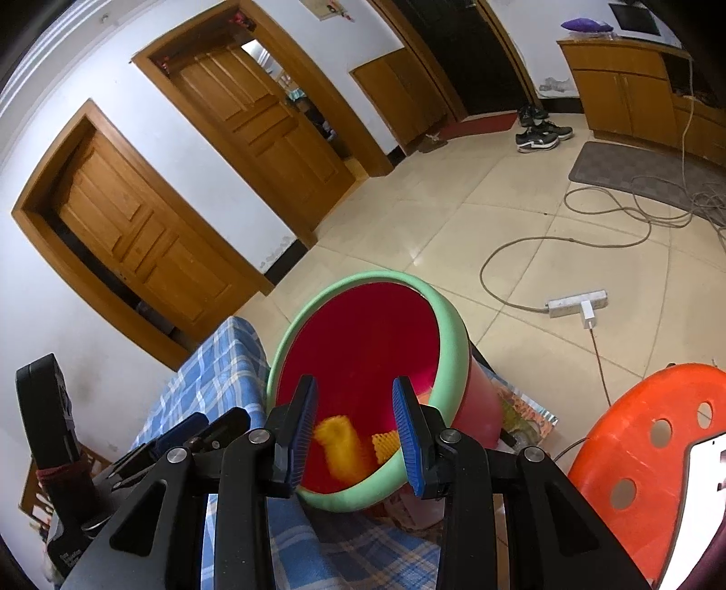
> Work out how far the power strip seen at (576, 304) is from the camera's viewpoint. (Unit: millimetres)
Approx. 581mm
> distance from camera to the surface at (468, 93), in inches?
Approx. 72.4in
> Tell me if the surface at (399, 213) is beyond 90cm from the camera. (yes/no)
Yes
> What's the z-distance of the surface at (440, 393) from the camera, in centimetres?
Approx. 17.1cm
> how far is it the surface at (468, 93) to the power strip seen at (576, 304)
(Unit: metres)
Approx. 2.368m
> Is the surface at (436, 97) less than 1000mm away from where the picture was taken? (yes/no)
No
